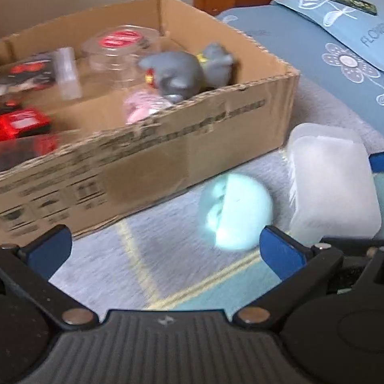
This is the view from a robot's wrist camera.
The case located at (235, 211) has a width of 5.1 cm.
The box located at (170, 153) and the case located at (235, 211) are 5.7 cm apart.
